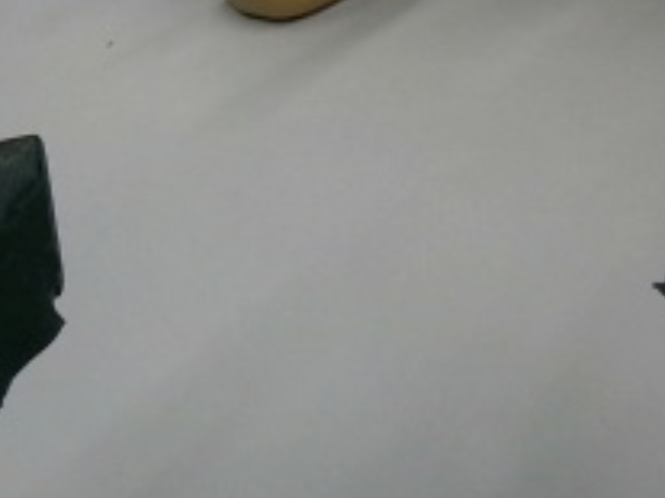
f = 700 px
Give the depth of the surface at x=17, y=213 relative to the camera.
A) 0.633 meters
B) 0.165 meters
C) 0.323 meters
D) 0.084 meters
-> D
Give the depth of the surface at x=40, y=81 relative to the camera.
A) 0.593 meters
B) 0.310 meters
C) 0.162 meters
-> B
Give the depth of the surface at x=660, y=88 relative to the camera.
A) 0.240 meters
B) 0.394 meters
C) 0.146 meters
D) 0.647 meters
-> A
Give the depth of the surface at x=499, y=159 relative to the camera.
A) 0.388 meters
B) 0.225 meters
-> B
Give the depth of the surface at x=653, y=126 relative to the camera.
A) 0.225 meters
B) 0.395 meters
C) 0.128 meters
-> A
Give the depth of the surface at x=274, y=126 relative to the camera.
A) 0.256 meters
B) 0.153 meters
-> A
